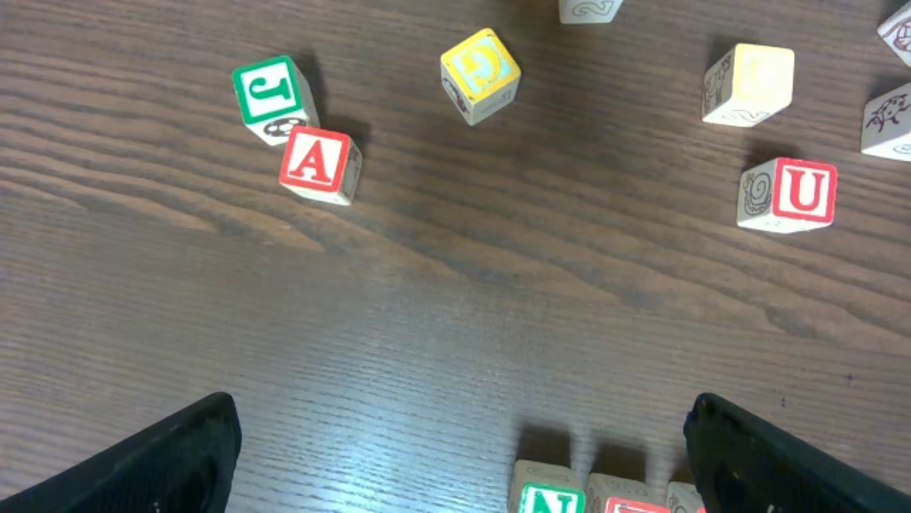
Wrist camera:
Suppose the red-bordered cube at (320,166) leans over sideways onto the yellow cube at (750,77). Which side of the red-bordered cube at (320,166) should be propped, right or left, camera's view?
Answer: right
If the gripper moved a little to the left in this view, would it get closer to the red-bordered cube at (320,166)?
Answer: yes
